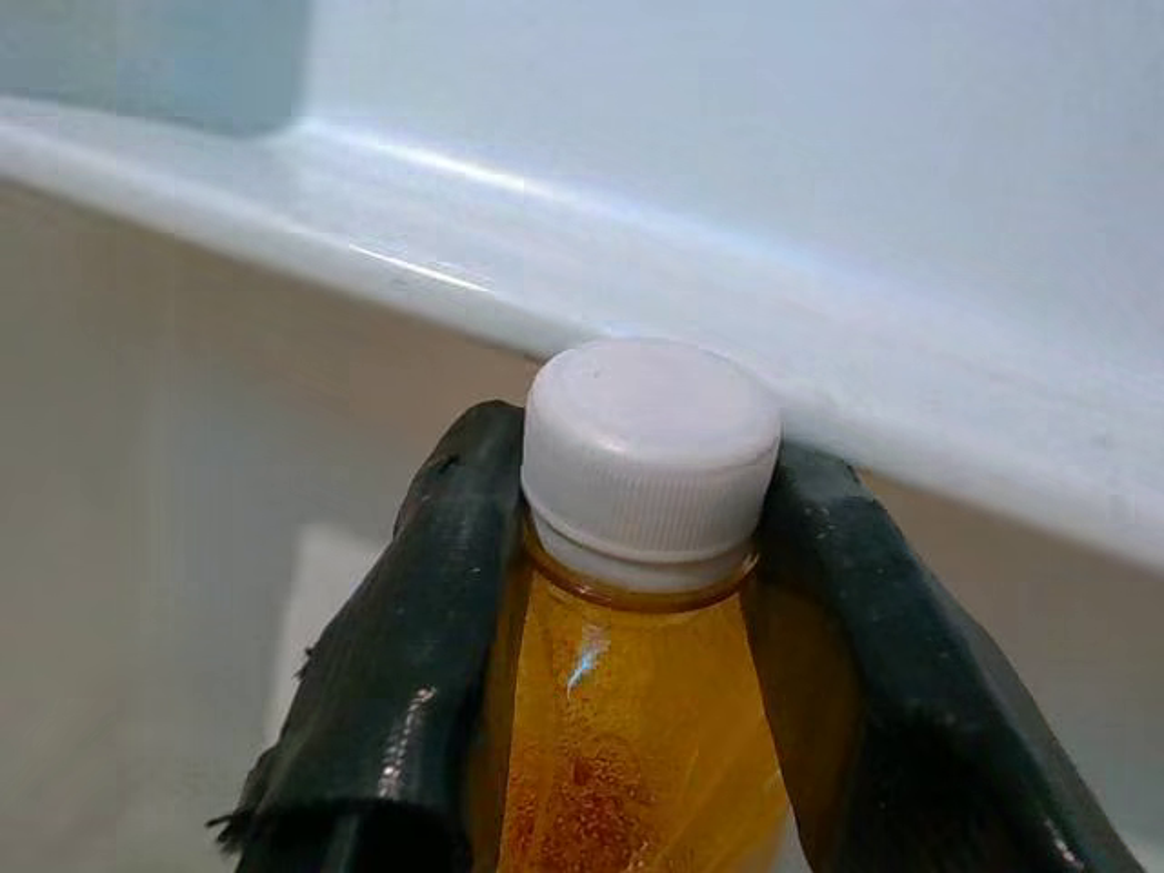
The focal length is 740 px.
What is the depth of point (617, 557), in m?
0.076
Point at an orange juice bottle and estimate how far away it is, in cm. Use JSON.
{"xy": [641, 753], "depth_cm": 9.1}
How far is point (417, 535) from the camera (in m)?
0.068
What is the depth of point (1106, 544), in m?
0.076
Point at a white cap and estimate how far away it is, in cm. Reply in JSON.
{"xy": [652, 435], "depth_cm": 7.3}
